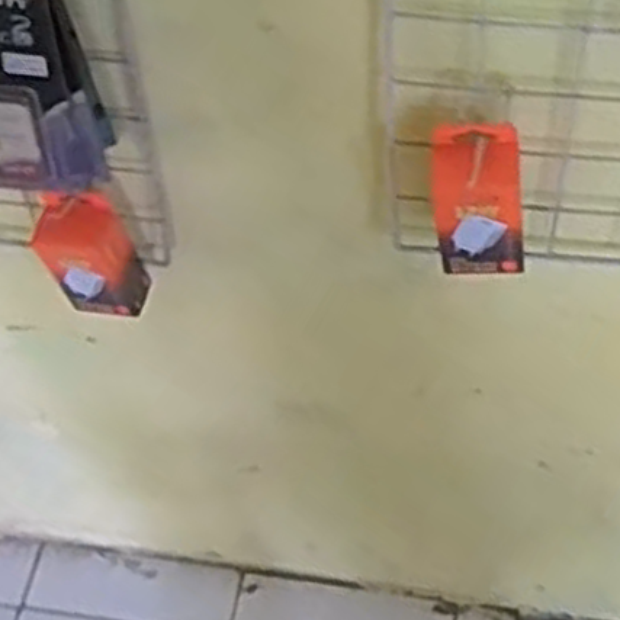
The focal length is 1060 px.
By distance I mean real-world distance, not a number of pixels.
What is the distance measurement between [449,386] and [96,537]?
72.4cm

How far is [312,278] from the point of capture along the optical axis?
88.1cm

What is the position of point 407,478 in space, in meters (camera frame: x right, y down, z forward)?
(0.103, 0.173, 1.159)

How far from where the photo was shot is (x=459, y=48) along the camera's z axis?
2.006 ft

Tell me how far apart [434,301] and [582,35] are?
32.7 centimetres

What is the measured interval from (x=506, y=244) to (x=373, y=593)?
2.940 feet

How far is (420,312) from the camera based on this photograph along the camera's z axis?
0.89m

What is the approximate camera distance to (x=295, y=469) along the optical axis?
3.972 ft

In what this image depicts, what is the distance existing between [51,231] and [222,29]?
22.0cm

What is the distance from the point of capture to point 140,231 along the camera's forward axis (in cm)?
85.1

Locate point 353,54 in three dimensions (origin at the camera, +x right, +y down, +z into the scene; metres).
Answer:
(0.027, -0.160, 0.650)

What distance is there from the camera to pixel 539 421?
99.5 cm

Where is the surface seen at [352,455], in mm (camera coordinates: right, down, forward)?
(45, 148, 1151)

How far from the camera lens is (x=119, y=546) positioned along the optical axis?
1531 mm

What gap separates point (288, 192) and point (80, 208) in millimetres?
153

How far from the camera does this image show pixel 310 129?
2.364 ft

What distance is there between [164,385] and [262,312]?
0.22m

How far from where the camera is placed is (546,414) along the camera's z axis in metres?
0.98
